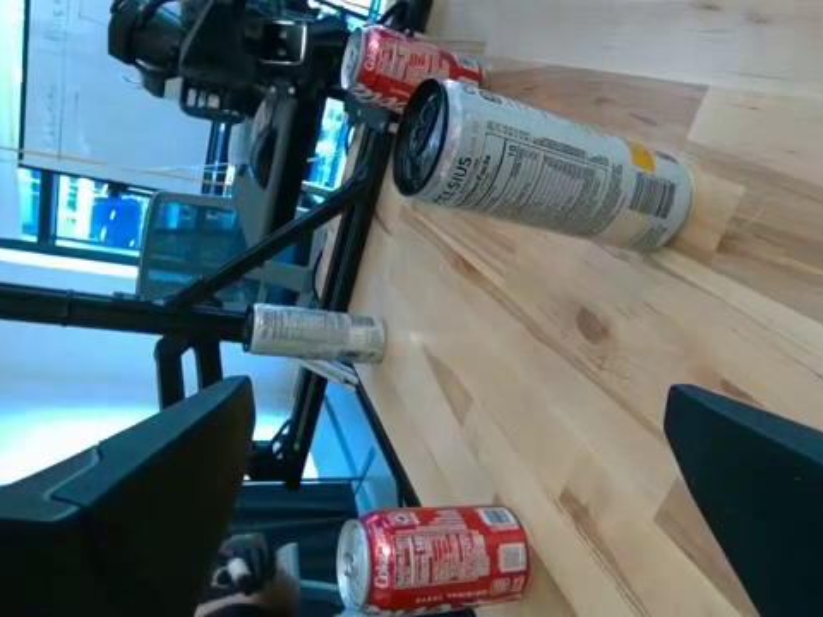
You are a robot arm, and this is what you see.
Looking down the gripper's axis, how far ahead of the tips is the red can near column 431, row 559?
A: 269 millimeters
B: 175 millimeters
B
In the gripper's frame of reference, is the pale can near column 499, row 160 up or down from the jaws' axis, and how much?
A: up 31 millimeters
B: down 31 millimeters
A
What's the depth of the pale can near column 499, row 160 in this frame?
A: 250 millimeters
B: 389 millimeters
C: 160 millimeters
A
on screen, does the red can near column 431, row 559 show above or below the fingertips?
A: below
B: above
A
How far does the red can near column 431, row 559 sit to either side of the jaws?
Left 3 millimeters
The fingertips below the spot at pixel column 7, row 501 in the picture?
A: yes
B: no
B
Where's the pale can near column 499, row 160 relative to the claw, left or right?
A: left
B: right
B
